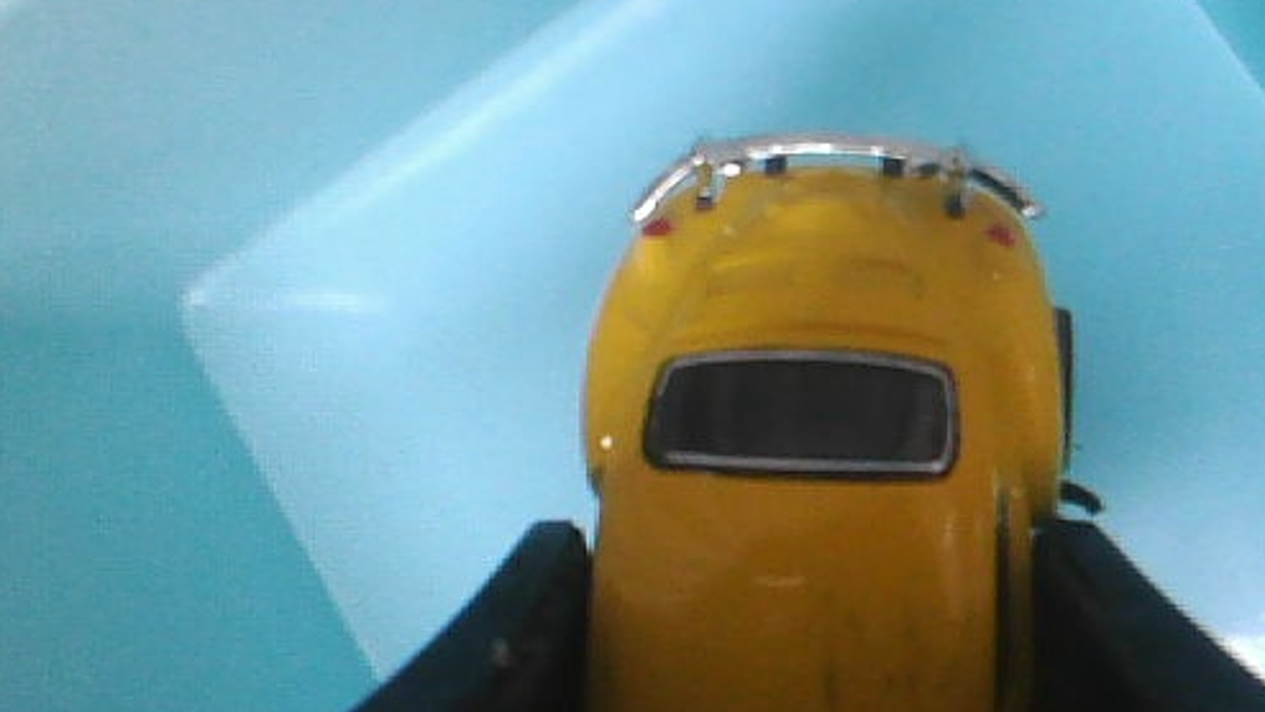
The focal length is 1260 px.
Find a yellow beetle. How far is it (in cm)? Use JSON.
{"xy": [828, 359], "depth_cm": 9.9}
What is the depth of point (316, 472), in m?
0.270
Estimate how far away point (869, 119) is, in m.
0.251
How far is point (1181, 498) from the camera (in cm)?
23.8
